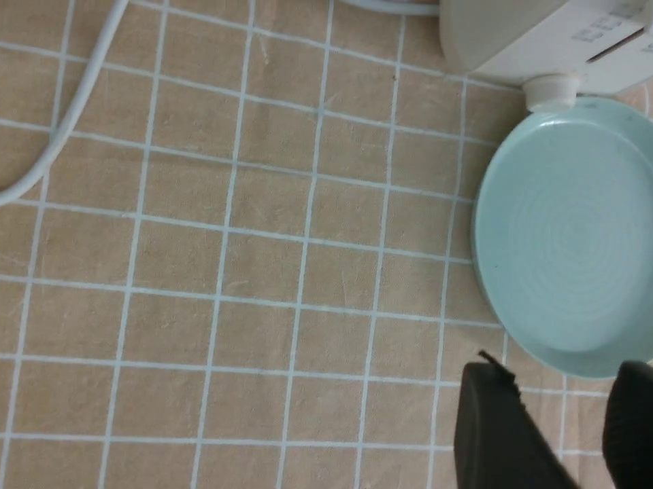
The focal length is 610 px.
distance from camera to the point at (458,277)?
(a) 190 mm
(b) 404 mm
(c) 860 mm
(b)

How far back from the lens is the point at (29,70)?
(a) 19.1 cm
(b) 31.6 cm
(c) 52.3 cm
(b)

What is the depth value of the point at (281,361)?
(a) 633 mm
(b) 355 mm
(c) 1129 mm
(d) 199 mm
(b)

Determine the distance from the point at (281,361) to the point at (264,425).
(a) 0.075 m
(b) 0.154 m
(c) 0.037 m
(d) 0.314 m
(c)

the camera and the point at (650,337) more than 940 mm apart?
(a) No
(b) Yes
(a)

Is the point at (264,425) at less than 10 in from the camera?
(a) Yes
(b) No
(b)

